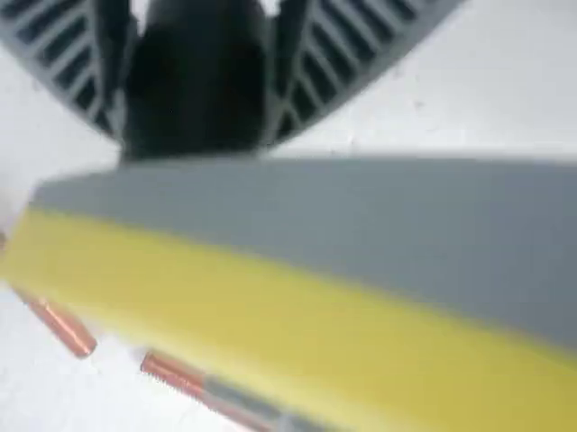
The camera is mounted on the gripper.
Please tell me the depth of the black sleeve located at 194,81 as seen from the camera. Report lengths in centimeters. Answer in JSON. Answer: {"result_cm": 7.8}
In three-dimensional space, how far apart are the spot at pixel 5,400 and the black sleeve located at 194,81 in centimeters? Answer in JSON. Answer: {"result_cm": 23.4}
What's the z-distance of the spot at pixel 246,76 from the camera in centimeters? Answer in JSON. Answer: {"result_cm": 8.3}
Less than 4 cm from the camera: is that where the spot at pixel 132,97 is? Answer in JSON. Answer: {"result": false}
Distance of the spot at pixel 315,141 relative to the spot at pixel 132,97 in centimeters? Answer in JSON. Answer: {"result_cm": 23.9}
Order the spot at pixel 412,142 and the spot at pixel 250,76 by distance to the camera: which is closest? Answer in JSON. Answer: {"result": "spot at pixel 250,76"}
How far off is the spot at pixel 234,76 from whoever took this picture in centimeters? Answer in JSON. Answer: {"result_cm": 8.1}
